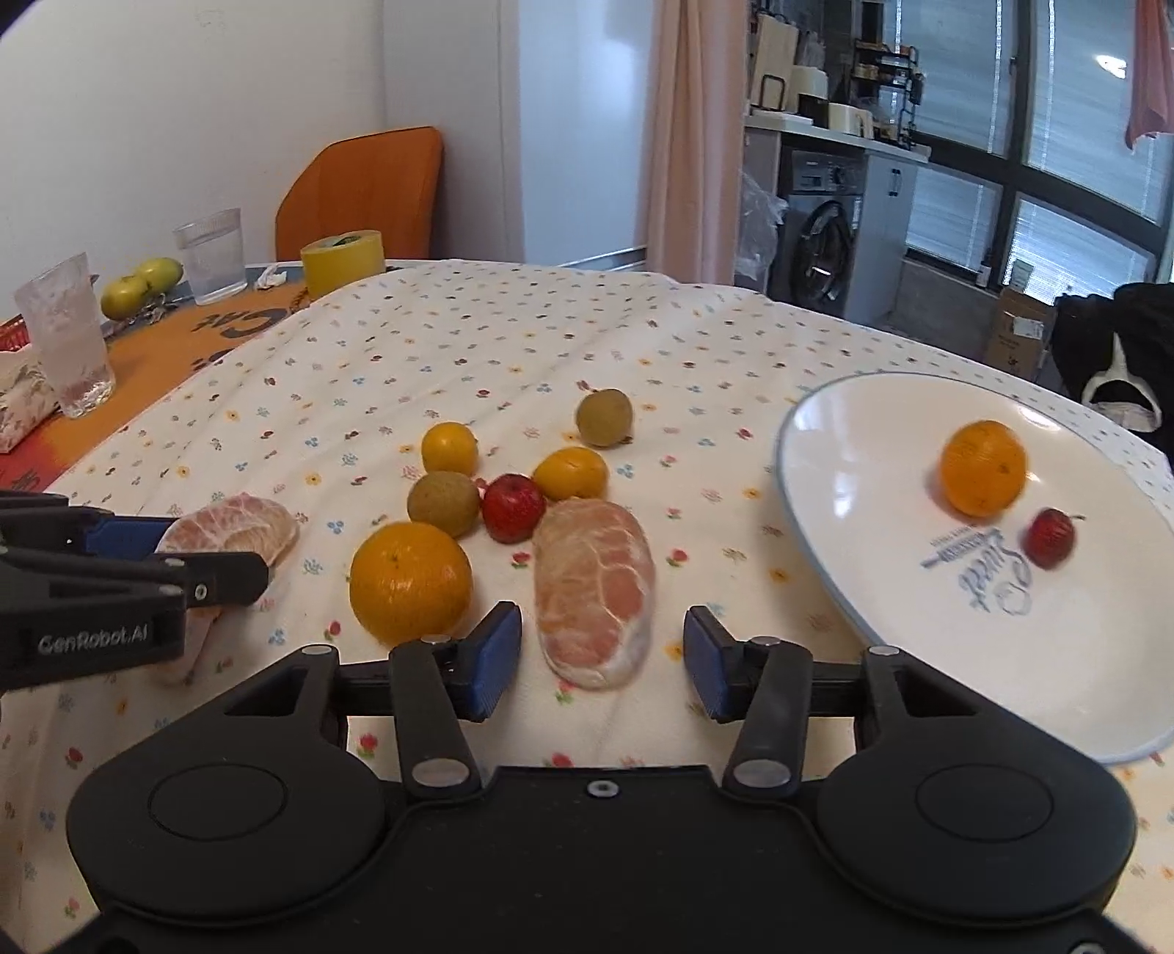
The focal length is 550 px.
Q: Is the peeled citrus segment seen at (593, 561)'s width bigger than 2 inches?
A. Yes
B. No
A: B
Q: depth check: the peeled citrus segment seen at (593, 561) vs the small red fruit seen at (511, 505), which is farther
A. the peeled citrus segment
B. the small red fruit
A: B
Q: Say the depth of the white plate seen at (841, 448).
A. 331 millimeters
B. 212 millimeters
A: B
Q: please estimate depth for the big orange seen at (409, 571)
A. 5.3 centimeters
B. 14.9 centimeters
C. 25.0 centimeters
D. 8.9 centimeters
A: B
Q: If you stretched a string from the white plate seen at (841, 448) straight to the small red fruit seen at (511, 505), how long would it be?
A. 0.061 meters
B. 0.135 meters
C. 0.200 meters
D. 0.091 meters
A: B
